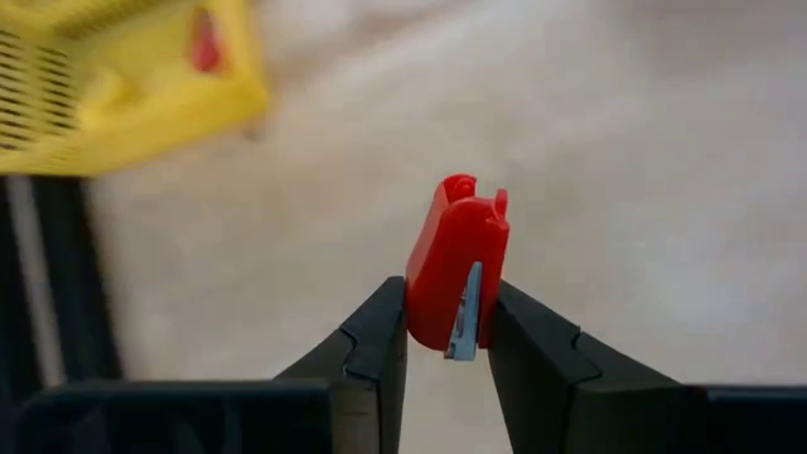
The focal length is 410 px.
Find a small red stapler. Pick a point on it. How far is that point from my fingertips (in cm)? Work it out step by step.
Where the fingertips would meet: pixel (444, 302), depth ≈ 11.0 cm
Small red stapler: pixel (457, 270), depth ≈ 8.6 cm
Ahead = object depth - fingertip depth = 8.6 - 11.0 = -2.4 cm
Right of the fingertips ≈ 0.1 cm
Down from the fingertips ≈ -1.1 cm
Straight-line distance = sqrt(ahead^2 + right^2 + down^2) = sqrt((-2.4)^2 + 0.1^2 + (-1.1)^2) = 2.6 cm
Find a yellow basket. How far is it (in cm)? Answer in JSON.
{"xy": [115, 88], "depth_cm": 23.7}
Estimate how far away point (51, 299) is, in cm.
22.6
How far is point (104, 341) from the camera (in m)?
0.226
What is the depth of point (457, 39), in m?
0.207
